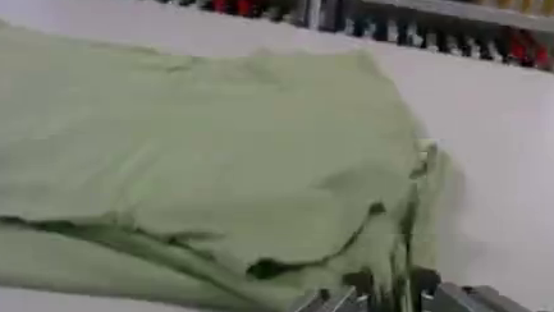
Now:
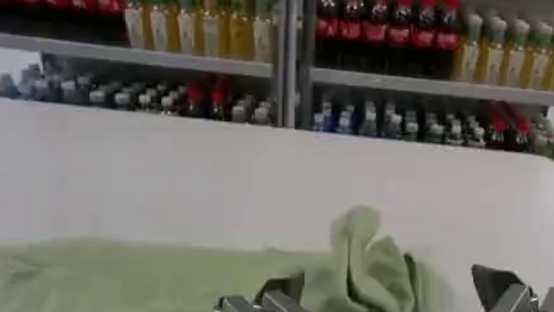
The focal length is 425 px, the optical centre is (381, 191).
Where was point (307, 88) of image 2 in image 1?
[332, 3]
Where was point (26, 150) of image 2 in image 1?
[98, 31]
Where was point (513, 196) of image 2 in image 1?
[521, 103]
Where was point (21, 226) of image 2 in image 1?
[113, 89]
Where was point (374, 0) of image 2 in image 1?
out of view
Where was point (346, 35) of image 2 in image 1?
out of view
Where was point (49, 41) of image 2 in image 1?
out of view
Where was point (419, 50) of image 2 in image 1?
out of view
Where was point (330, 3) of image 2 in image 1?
out of view
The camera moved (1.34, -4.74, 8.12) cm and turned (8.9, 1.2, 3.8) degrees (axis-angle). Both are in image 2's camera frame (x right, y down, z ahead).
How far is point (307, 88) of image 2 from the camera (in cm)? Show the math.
In image 1: (332, 3)
Lens distortion: small
With the camera's turn undone = (332, 3) rotated by (-8.9, -1.2, -3.8) degrees = (316, 81)
Shift in x = 316 − 307 = 9 px, too small to triangulate
Depth ≈ 127.8 cm
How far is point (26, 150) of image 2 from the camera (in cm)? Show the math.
In image 1: (98, 31)
Lens distortion: too large to triangulate
Depth ≈ 46.2 cm
